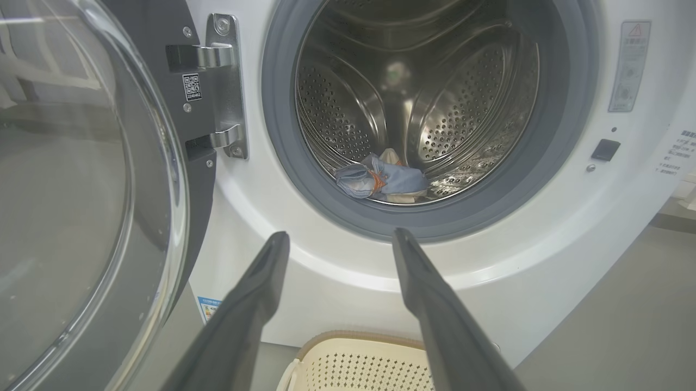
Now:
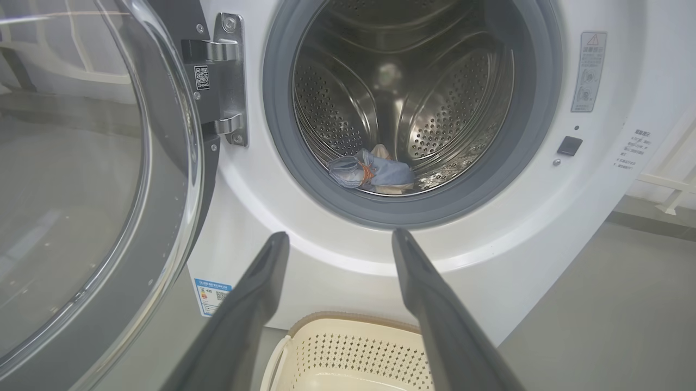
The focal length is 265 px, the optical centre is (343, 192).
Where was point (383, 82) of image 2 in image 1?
[391, 82]
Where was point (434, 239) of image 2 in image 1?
[453, 253]
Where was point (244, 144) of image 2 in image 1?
[244, 157]
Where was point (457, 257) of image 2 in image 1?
[478, 271]
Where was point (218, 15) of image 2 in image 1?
[210, 16]
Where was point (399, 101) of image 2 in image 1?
[408, 101]
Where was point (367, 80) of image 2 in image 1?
[374, 81]
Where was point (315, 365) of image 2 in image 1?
[326, 385]
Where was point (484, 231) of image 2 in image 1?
[508, 244]
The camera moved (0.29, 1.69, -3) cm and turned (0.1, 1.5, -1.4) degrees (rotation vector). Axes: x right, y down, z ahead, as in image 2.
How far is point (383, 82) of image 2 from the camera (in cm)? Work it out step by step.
In image 1: (391, 82)
Lens distortion: small
Without the rotation = (391, 82) rotated by (-0.1, -1.5, 1.4) degrees = (386, 84)
Disparity in x = 386 - 383 = 3 px, too small to triangulate
Depth by eye ~ 58.5 cm
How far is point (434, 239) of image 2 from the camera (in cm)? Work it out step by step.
In image 1: (453, 253)
Lens distortion: small
Without the rotation = (453, 253) rotated by (-0.1, -1.5, 1.4) degrees = (443, 255)
Disparity in y = 255 - 239 = 16 px
Pixels from centre = 255 - 192 = 63 px
Depth = (focal length * move down - pixels from centre * move ahead) / disparity = (265 * 1.69 - 63 * (-3)) / 16 = (447.85 - (-189)) / 16 = 636.85 / 16 = 39.8 cm
